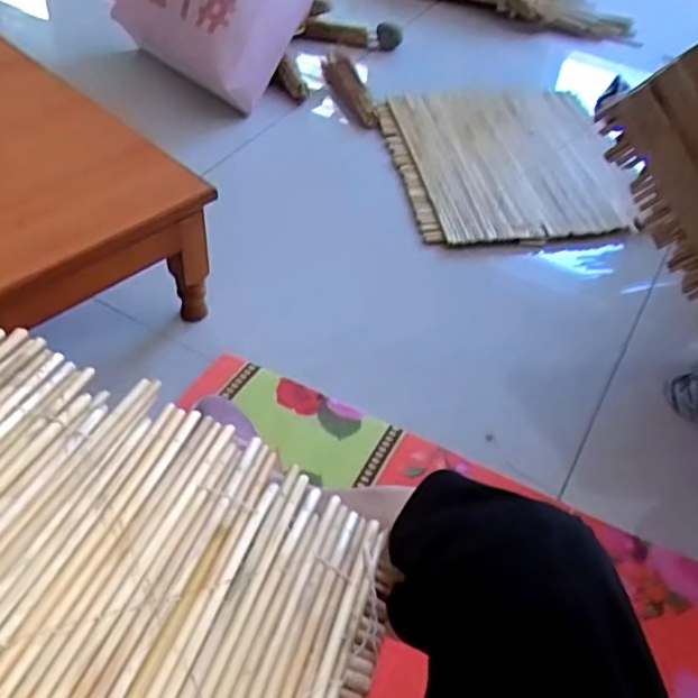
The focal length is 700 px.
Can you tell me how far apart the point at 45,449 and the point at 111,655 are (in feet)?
0.450

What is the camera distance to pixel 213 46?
1362mm

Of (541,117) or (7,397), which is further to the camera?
(541,117)

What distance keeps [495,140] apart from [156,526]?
1.224 metres

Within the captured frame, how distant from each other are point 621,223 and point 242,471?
100.9 centimetres

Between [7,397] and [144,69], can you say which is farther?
[144,69]

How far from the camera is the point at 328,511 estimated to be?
52.1cm

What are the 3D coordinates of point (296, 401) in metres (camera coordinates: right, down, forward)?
(-0.072, 0.072, 0.972)

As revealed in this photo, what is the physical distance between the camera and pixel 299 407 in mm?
964

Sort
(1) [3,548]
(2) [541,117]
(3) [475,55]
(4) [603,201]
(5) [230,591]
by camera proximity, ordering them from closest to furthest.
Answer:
(1) [3,548], (5) [230,591], (4) [603,201], (2) [541,117], (3) [475,55]

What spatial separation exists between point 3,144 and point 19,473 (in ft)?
2.063

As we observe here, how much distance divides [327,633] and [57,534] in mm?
177

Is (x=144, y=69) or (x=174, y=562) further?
(x=144, y=69)

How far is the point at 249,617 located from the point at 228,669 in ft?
0.117

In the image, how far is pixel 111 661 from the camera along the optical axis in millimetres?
378

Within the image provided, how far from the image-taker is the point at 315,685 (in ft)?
1.374

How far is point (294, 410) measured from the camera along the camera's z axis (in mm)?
959

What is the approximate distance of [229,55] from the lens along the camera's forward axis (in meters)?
1.363

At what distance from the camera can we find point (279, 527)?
0.494 meters

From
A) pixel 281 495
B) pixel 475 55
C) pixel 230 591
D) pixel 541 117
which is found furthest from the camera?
pixel 475 55

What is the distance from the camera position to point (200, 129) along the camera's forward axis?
1590 millimetres

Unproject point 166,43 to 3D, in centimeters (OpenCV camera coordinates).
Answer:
(-37.6, -63.1, 144.7)

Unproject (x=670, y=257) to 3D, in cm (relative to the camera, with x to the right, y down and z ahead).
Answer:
(50.3, -14.3, 109.8)
